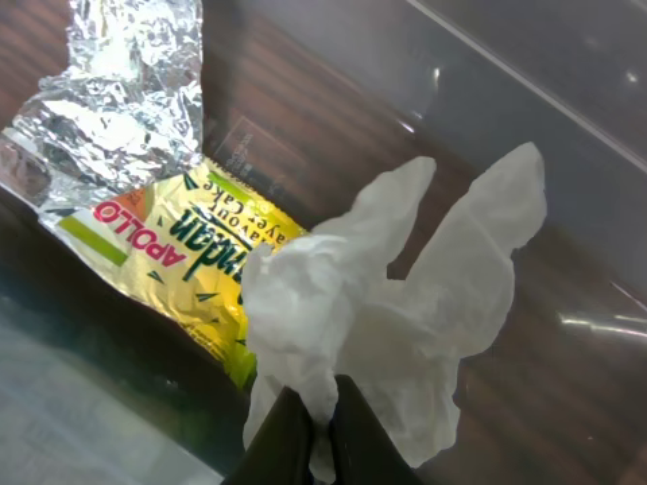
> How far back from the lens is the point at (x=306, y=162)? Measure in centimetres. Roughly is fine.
From where the picture was taken, the point at (x=306, y=162) is about 17 centimetres away.
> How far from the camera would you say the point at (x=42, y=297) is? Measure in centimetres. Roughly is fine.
The distance between the lens and the point at (x=42, y=297) is 16 centimetres.
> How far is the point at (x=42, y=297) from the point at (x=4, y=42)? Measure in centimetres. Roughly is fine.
Measured in 3D, the distance from the point at (x=42, y=297) to the point at (x=4, y=42) is 10 centimetres.
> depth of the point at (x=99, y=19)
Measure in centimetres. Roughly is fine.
Relative to the camera, the point at (x=99, y=19) sits at a depth of 15 centimetres.
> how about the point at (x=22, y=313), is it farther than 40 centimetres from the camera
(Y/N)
N
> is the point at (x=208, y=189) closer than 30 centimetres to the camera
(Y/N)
Y
